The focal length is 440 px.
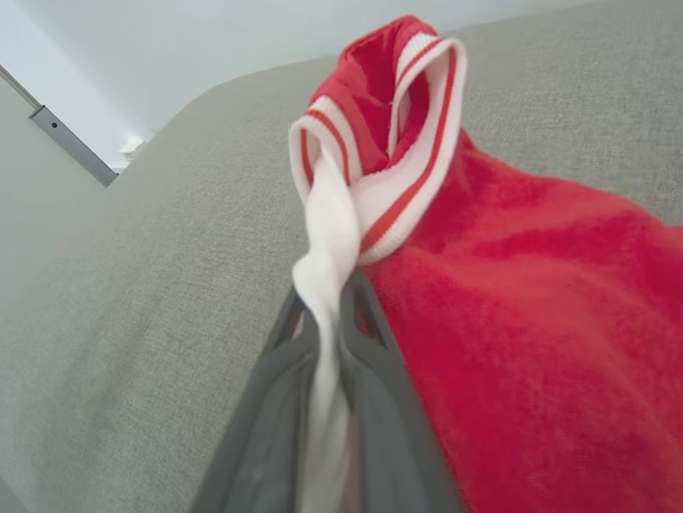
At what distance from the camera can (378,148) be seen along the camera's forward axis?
136mm

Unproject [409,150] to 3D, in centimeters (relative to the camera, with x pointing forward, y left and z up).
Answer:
(12.9, -2.0, 3.1)

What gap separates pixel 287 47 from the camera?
0.694 m

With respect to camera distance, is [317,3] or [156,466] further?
[317,3]

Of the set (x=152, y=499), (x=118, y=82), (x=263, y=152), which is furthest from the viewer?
(x=118, y=82)

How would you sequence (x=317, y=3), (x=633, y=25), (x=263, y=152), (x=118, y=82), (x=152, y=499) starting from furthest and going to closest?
(x=118, y=82)
(x=317, y=3)
(x=263, y=152)
(x=633, y=25)
(x=152, y=499)

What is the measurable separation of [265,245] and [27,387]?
0.249 metres

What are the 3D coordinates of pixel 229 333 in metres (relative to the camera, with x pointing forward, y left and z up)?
(0.264, 0.068, -0.046)

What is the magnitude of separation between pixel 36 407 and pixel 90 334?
0.066 m

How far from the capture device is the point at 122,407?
0.925ft

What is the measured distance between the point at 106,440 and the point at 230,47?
666 mm

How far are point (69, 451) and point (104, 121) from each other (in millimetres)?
953

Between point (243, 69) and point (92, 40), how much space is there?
0.376 meters

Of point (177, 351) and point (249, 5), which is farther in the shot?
point (249, 5)

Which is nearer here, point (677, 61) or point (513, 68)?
point (677, 61)

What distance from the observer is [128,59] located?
88.7 cm

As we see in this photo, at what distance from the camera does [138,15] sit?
785 mm

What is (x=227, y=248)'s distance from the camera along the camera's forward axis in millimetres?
322

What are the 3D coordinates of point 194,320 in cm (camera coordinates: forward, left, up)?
(29.0, 9.8, -4.2)

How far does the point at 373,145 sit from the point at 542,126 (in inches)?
6.14

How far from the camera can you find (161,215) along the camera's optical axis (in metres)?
0.424

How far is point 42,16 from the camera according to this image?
2.982ft

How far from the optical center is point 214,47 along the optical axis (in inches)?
30.06
